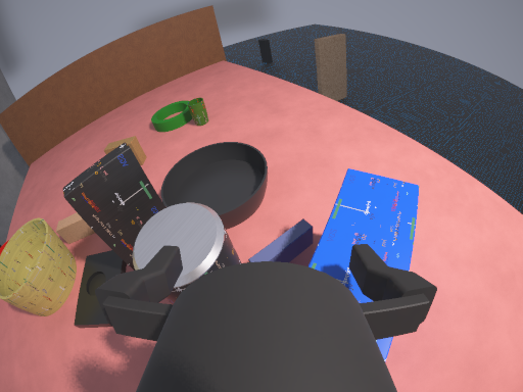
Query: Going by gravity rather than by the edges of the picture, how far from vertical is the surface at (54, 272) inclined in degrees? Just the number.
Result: 7
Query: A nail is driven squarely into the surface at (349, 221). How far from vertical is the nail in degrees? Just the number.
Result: 0
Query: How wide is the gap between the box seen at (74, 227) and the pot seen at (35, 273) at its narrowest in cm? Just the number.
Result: 0.8
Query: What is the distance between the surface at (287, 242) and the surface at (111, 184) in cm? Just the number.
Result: 17.5
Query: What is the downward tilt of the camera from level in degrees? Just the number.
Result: 46
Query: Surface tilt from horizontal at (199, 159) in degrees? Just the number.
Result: 78
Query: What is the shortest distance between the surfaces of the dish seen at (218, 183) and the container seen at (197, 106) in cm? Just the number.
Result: 14.3
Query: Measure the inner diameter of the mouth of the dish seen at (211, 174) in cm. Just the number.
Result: 14.1
